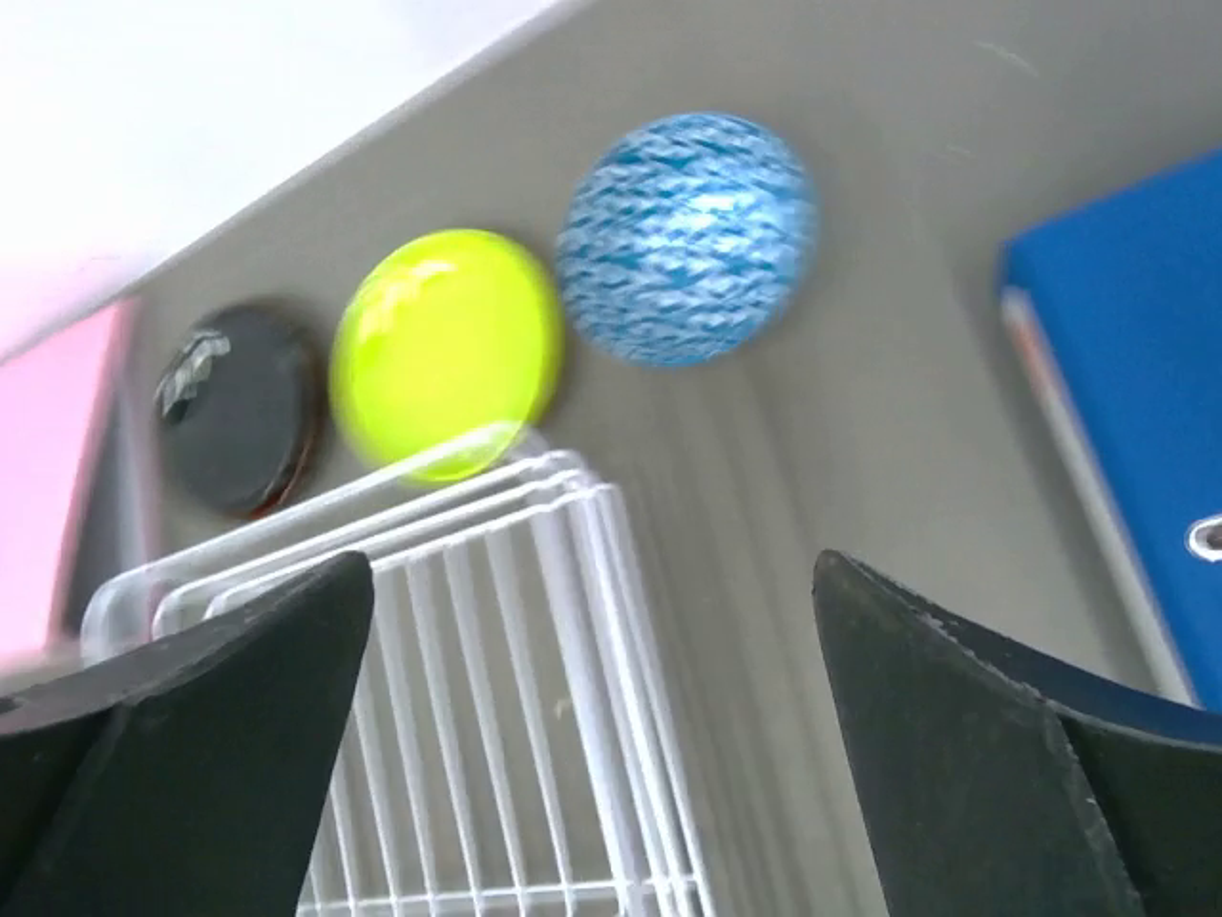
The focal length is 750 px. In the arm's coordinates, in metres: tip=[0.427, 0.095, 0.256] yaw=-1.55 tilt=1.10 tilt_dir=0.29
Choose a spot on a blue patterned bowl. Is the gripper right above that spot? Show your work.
Blue patterned bowl: pixel (690, 237)
Going straight down, the gripper lands at: (828, 578)
Offset right in the picture ≈ -0.042 m
Offset up in the picture ≈ 0.154 m
Picture right, in the arm's axes = (cos(yaw), sin(yaw)) = (cos(-1.55), sin(-1.55)) = (0.021, -1.000)
Picture up, in the arm's axes = (-sin(yaw), cos(yaw)) = (1.000, 0.021)
Move = offset right · picture right + offset up · picture up = -0.042 · (0.021, -1.000) + 0.154 · (1.000, 0.021) = (0.153, 0.045) m
New position = tip + move = (0.427, 0.095) + (0.153, 0.045) = (0.580, 0.140) m
Distance to move = √(0.153² + 0.045²) = 0.159 m
Lined up (within 0.02 m)? 0.159 ≥ 0.02, so no
